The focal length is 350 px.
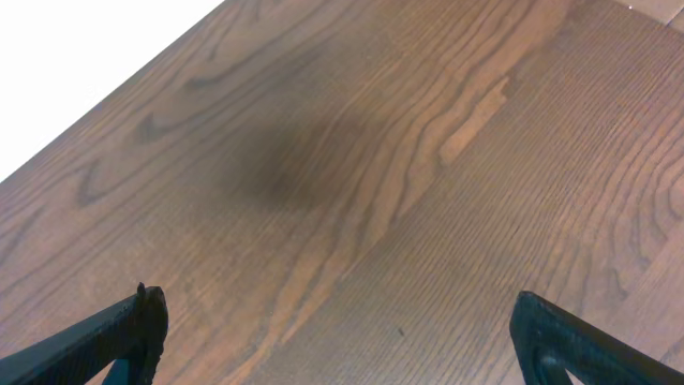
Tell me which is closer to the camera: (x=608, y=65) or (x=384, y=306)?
(x=384, y=306)

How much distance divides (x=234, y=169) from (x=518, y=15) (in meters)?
0.357

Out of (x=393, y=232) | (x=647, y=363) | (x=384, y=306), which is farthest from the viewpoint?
(x=393, y=232)

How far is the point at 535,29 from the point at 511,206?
0.210 meters

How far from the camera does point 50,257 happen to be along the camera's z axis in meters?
0.344

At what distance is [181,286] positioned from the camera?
0.322 metres

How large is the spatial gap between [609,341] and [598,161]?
1.059ft

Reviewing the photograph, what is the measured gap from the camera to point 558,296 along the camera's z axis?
289 millimetres

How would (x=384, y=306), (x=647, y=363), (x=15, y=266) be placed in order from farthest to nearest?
(x=15, y=266), (x=384, y=306), (x=647, y=363)

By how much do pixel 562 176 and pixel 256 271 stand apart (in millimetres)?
296

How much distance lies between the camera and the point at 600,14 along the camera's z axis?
37.7cm

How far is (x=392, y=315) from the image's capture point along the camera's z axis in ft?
0.971

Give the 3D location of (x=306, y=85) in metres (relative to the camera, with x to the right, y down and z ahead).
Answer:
(-0.040, -0.119, 0.384)

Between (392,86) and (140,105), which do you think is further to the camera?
(140,105)

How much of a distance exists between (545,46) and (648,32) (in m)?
0.104

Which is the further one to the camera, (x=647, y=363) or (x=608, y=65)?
(x=608, y=65)

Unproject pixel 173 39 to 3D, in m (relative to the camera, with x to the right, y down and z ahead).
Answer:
(-0.205, -0.186, 0.417)

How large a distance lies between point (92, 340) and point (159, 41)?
42.7 centimetres

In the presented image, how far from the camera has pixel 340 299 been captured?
0.304m

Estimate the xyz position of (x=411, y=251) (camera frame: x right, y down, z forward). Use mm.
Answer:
(62, 53, 312)

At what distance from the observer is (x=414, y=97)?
0.366 metres

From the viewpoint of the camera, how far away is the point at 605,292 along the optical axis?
0.286 m

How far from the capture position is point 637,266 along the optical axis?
29.0 cm
